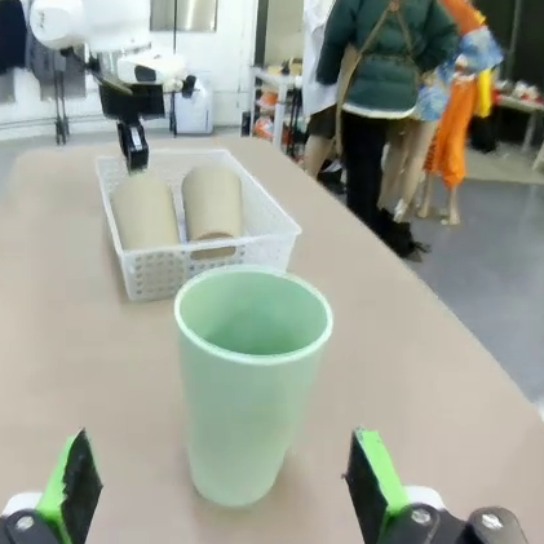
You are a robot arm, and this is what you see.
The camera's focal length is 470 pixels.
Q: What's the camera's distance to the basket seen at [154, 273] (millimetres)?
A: Roughly 502 millimetres.
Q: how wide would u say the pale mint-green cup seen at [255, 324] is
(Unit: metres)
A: Around 0.072 metres, I'd say.
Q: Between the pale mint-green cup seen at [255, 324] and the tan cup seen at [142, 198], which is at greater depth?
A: The tan cup, it's more distant.
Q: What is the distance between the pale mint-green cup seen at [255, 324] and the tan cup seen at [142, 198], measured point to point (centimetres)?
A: I get 30.6 centimetres.
